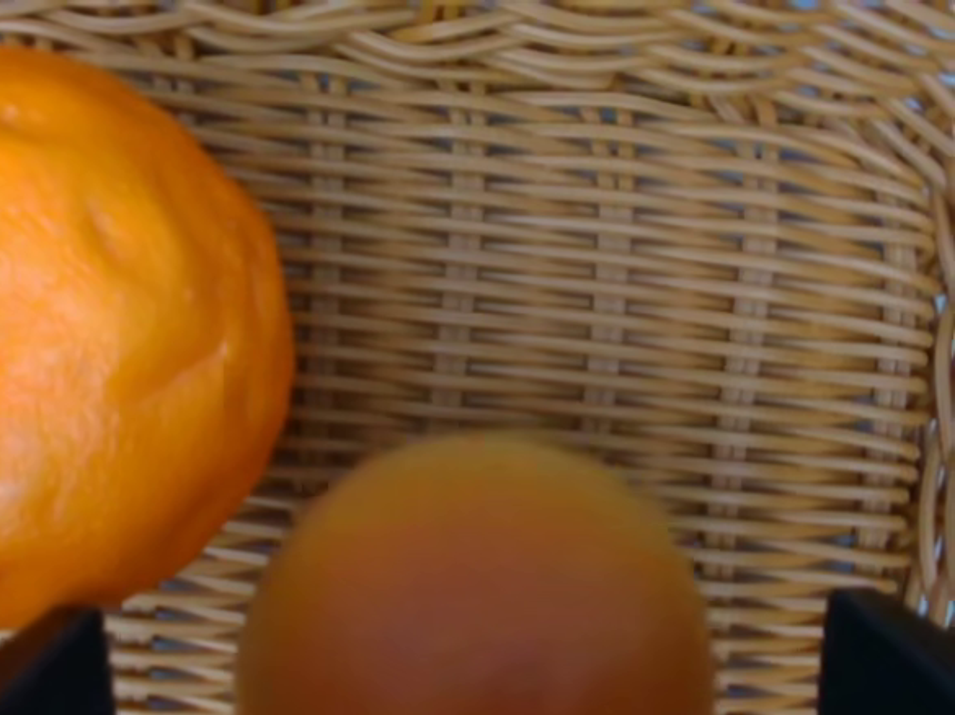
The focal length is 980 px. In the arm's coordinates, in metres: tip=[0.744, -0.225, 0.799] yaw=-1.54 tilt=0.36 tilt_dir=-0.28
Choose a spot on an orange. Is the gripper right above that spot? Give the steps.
Orange: at (100, 325)
Spot straight below the gripper: (414, 541)
Gap right in the picture ≈ -0.044 m
Gap up in the picture ≈ 0.040 m
Picture right, in the arm's axes = (cos(yaw), sin(yaw)) = (cos(-1.54), sin(-1.54)) = (0.031, -1.000)
Picture up, in the arm's axes = (-sin(yaw), cos(yaw)) = (1.000, 0.031)
Move = gap right · picture right + gap up · picture up = -0.044 · (0.031, -1.000) + 0.040 · (1.000, 0.031) = (0.039, 0.045) m
New position = tip + move = (0.744, -0.225) + (0.039, 0.045) = (0.783, -0.180) m
Length of the move = √(0.039² + 0.045²) = 0.060 m
Lined up (within 0.02 m)? 0.060 ≥ 0.02, so no
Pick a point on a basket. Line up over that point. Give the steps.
Basket: at (640, 229)
Spot straight below the gripper: (414, 541)
Gap right in the picture ≈ 0.043 m
Gap up in the picture ≈ 0.059 m
Picture right, in the arm's axes = (cos(yaw), sin(yaw)) = (cos(-1.54), sin(-1.54)) = (0.031, -1.000)
Picture up, in the arm's axes = (-sin(yaw), cos(yaw)) = (1.000, 0.031)
Move = gap right · picture right + gap up · picture up = 0.043 · (0.031, -1.000) + 0.059 · (1.000, 0.031) = (0.060, -0.041) m
New position = tip + move = (0.744, -0.225) + (0.060, -0.041) = (0.804, -0.266) m
Length of the move = √(0.060² + (-0.041)²) = 0.073 m
Lined up already (within 0.02 m)? 0.073 ≥ 0.02, so no
